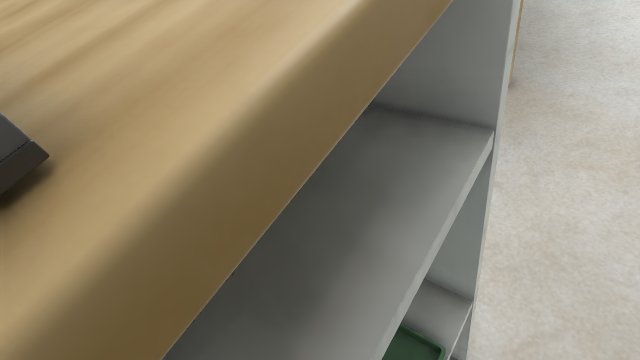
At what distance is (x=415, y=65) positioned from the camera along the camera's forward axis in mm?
245

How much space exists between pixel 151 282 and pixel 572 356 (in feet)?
2.78

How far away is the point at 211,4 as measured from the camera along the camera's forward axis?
95 millimetres

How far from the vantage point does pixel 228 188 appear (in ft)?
0.19

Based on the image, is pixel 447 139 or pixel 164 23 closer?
pixel 164 23

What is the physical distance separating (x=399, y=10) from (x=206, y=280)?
74 millimetres

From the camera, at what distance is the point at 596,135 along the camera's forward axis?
965mm

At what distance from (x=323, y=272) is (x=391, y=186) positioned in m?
0.07

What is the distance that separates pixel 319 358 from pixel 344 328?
19 mm

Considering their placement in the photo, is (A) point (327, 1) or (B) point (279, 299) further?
(B) point (279, 299)

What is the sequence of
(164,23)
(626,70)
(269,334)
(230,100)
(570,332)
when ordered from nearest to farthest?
(230,100)
(164,23)
(269,334)
(570,332)
(626,70)

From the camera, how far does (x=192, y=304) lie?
0.197ft

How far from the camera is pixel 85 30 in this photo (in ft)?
0.36

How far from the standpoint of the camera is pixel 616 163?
89.6cm

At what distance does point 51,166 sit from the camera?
61 millimetres

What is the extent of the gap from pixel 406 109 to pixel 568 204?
0.79m

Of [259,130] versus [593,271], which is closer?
[259,130]

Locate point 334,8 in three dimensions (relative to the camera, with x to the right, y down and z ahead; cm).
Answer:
(0.3, -3.5, 7.3)

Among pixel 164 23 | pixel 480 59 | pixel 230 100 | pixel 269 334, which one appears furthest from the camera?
pixel 480 59

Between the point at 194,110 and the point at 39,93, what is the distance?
5.3 centimetres

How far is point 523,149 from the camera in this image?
1.00 m

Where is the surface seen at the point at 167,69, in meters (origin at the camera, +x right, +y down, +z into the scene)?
(-0.032, -0.023, 0.075)

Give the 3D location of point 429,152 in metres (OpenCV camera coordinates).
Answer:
(0.076, -0.019, 0.248)
